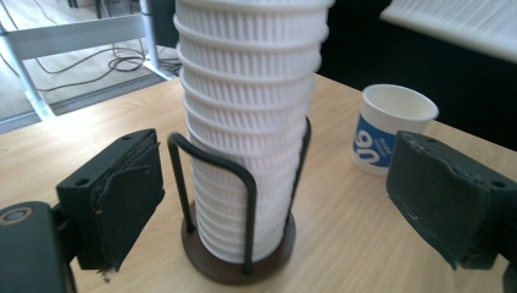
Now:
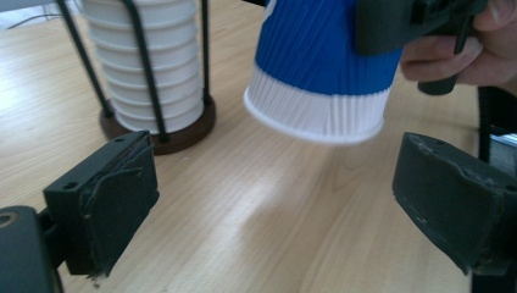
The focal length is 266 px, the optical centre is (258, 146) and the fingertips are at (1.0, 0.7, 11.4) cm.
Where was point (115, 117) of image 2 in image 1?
[197, 230]
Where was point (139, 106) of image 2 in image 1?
[230, 232]
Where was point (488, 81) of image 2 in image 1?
out of view
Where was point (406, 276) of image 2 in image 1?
out of view
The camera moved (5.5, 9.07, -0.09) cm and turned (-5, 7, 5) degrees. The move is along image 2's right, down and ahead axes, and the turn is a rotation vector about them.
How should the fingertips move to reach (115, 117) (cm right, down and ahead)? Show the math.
Match in image 1: (197, 230)
Lens distortion: small
Corrected for the turn = (197, 230) rotated by (5, -7, -5) degrees = (170, 214)
Parallax in y = 214 - 117 = 97 px
Pixels from centre = 214 - 146 = 68 px
Depth = (focal length * move down - pixels from centre * move ahead) / parallax = (266 * 9.07 - 68 * (-0.09)) / 97 = (2412.62 - (-6.12)) / 97 = 2418.74 / 97 = 24.9 cm
Right of the camera = (x - centre x) * depth / focal length = (115 - 258) * 24.9 / 266 = -13.4 cm
Down from the camera = (y - centre y) * depth / focal length = (117 - 146) * 24.9 / 266 = -2.7 cm
Offset = (right, down, depth) - fingertips = (-13.4, -2.7, 24.9) - (1.0, 0.7, 11.4) = (-14.4, -3.4, 13.5) cm
Would the fingertips close on that exact spot? no
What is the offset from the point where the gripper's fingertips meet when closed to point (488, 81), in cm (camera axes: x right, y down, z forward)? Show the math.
Match in image 1: out of view, so can't triangulate
Depth ~ 18.1 cm
Right of the camera ~ 15.8 cm
Down from the camera ~ -4.5 cm
Offset = (right, down, depth) - fingertips = (15.8, -4.5, 18.1) - (1.0, 0.7, 11.4) = (14.8, -5.2, 6.7) cm
Would the fingertips close on that exact spot? no
